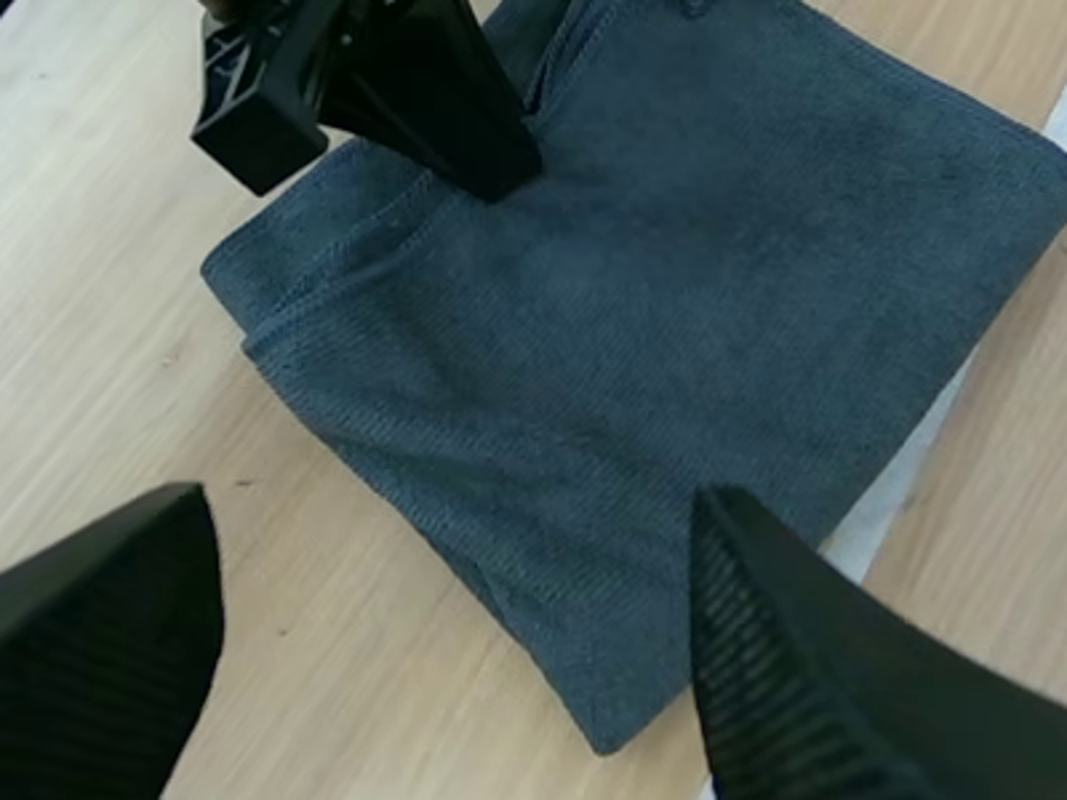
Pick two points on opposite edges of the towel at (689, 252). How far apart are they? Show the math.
Physical span ~ 20.4 cm
Opposite edges: (402, 513), (900, 62)
Span in the image = sqrt((900 - 402)**2 + (513 - 62)**2) = 672 px
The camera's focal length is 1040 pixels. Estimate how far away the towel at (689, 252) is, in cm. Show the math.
Distance from the camera = focal length * physical span / span in the image = 1040 * 20.4 / 672 = 31.6 cm
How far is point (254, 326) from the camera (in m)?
0.311
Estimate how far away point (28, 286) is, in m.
0.337
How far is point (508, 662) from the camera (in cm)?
28.2
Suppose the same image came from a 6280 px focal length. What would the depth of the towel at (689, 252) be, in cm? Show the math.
Distance from the camera = focal length * physical span / span in the image = 6280 * 20.4 / 672 = 190.6 cm
